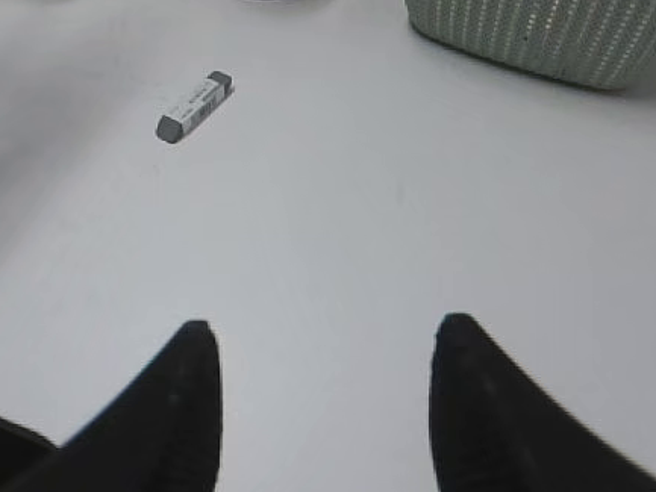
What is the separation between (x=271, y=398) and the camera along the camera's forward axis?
1.157ft

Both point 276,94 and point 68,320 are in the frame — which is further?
point 276,94

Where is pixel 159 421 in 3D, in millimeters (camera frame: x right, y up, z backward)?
(-20, -20, -88)

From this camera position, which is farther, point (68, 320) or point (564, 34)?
point (564, 34)

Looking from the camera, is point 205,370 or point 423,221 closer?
point 205,370

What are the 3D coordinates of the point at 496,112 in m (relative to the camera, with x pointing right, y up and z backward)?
(0.109, 0.086, -0.477)

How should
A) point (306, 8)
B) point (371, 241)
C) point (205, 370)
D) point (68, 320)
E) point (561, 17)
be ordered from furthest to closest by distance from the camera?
point (306, 8)
point (561, 17)
point (371, 241)
point (68, 320)
point (205, 370)

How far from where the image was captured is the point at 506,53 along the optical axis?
0.492 m

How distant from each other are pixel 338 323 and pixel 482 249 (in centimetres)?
9.4

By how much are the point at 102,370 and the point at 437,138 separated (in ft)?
0.783

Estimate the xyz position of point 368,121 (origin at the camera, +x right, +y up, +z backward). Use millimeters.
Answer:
(26, 79, -467)

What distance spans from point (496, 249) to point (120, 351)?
205 millimetres

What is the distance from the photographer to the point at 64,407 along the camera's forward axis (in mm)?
347

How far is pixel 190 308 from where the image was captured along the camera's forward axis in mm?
380

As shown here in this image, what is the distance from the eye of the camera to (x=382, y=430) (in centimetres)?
34.5

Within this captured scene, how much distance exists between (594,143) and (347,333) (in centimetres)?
21.1

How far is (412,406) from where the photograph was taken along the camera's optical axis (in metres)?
0.353

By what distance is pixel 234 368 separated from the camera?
361mm

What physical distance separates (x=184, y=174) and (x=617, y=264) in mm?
249

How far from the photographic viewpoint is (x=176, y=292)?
38.5 centimetres

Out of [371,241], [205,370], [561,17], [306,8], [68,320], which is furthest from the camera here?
[306,8]

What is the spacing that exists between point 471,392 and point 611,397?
0.294 m

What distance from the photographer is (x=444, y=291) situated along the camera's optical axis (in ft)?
1.287
